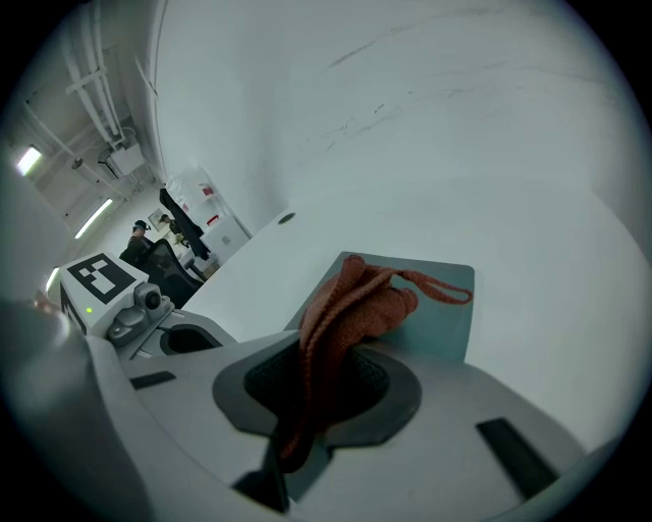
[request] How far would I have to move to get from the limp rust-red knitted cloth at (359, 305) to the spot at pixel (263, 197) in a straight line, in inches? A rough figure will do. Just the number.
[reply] 29
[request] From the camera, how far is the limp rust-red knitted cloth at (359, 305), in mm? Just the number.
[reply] 88
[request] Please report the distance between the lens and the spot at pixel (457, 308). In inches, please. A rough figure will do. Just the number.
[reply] 4
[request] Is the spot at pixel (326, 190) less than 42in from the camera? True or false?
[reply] true
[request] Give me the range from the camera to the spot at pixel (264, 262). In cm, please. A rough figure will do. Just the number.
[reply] 33
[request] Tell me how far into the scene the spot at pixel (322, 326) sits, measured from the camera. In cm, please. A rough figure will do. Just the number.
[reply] 8
